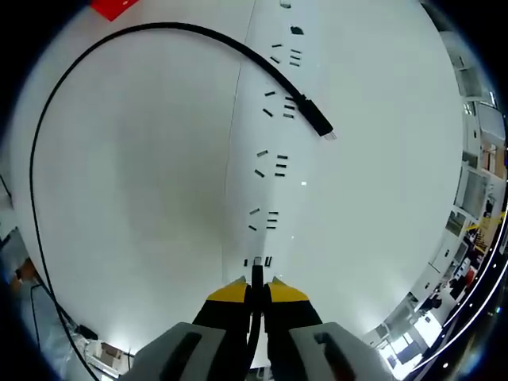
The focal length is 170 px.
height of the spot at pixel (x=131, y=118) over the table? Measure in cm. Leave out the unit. 0.0
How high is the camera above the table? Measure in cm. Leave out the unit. 11.1
